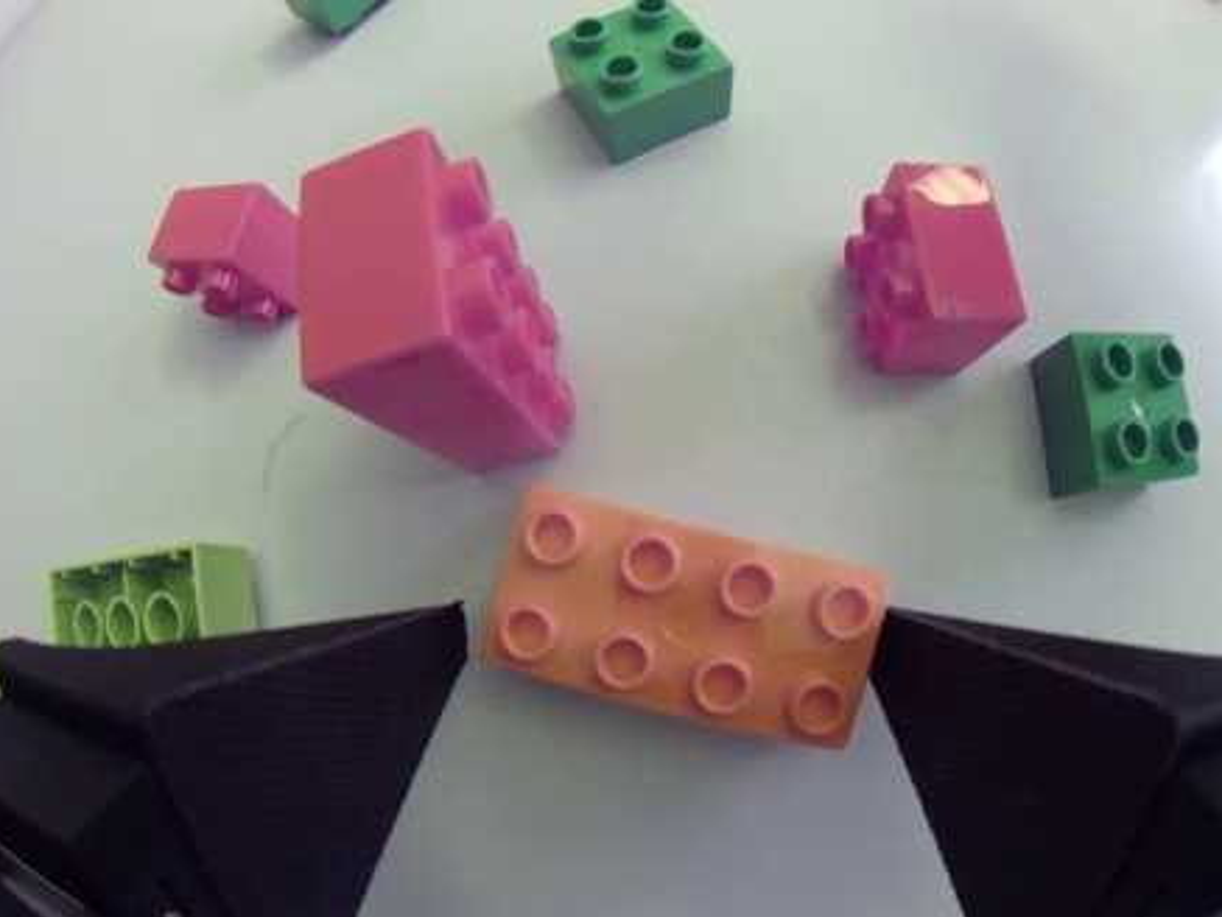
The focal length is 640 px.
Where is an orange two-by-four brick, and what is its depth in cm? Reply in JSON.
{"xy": [697, 624], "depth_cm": 9.6}
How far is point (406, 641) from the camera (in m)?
0.087
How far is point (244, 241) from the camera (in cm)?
10.7
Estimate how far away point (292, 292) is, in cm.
12.7
